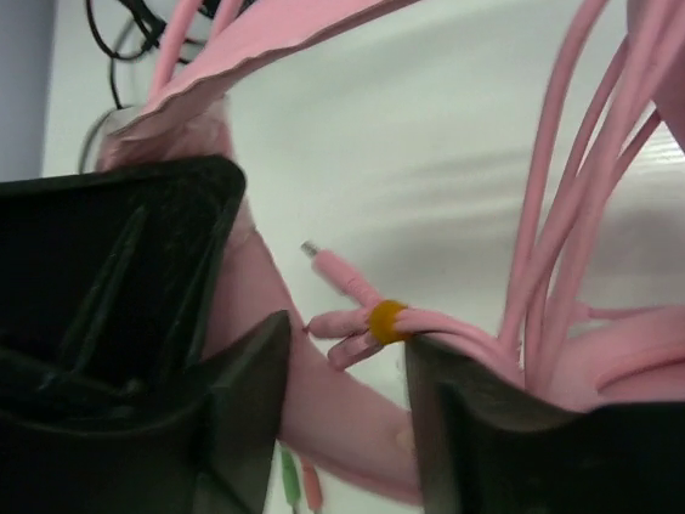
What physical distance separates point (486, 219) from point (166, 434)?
21.7 cm

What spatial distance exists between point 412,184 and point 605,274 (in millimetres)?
114

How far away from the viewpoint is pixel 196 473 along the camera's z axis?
74 mm

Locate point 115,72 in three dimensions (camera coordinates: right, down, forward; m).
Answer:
(-0.214, -0.174, 0.459)

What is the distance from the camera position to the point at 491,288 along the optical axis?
247 mm

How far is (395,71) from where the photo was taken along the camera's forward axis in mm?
292

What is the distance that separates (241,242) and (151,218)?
26mm

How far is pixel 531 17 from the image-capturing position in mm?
248

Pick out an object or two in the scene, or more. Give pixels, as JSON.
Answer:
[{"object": "plug", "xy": [337, 271]}]

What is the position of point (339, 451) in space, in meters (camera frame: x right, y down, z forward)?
(-0.001, 0.053, 0.129)

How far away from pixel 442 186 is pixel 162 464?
23.0cm

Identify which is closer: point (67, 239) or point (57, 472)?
point (57, 472)

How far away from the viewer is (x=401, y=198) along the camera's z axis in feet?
0.921

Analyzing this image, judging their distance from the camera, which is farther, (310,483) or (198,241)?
(310,483)

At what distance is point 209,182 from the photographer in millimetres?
122

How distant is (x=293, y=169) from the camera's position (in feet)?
1.078

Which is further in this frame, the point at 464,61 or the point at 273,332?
the point at 464,61

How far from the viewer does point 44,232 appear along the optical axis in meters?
0.100
